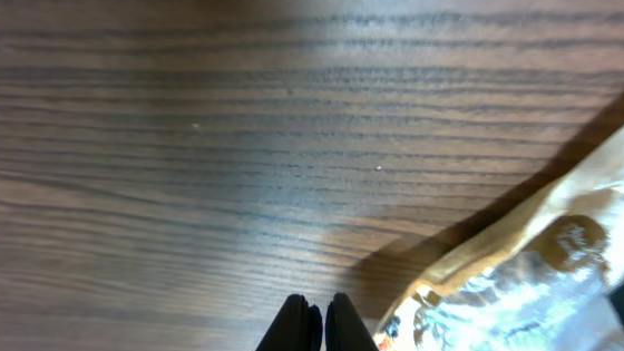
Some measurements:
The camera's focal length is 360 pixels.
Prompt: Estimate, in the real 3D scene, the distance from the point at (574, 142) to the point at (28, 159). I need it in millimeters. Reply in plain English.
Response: Straight-line distance, the point at (574, 142) to the point at (28, 159): 220 millimeters.

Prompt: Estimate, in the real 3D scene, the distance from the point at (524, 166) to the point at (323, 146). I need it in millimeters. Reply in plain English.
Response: Straight-line distance, the point at (524, 166) to the point at (323, 146): 87 millimeters.

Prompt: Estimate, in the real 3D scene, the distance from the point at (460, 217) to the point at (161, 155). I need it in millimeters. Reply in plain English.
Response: Straight-line distance, the point at (460, 217) to the point at (161, 155): 132 millimeters.

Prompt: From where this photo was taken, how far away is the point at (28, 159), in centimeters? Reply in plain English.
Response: The point at (28, 159) lies at roughly 13.9 centimeters from the camera.

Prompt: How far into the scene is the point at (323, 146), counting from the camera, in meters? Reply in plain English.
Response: The depth of the point at (323, 146) is 0.145 meters.

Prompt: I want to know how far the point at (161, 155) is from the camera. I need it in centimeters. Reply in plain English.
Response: From where the picture was taken, the point at (161, 155) is about 14.2 centimeters away.

